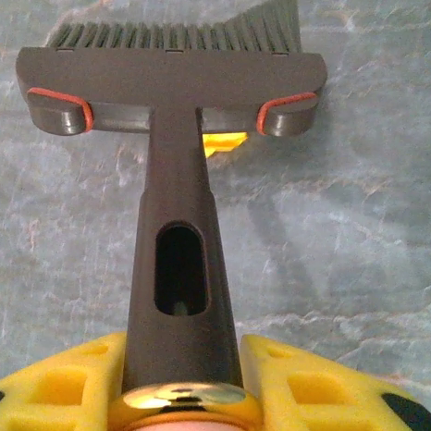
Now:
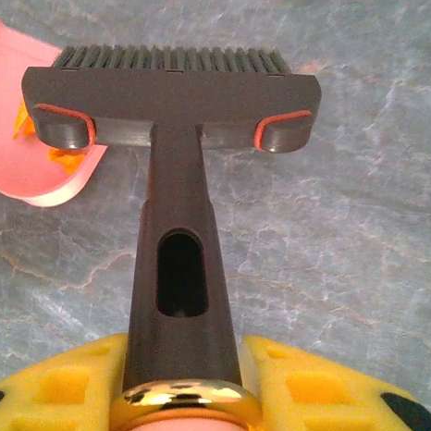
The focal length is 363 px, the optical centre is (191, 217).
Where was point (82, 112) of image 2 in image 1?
moved
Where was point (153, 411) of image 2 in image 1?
moved
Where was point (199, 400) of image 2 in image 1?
moved
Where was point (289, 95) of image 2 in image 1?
moved
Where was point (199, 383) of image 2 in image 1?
moved
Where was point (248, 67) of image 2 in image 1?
moved
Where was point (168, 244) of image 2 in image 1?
on the gripper
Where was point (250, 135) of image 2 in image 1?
moved
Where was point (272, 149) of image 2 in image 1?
moved
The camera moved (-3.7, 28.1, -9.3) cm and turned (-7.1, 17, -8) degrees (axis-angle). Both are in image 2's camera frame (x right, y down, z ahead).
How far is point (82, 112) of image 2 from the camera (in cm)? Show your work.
Match in image 1: it moved, so can't triangulate
Depth ≈ 14.7 cm
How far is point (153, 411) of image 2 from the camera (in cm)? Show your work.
Match in image 1: it moved, so can't triangulate
Depth ≈ 6.1 cm
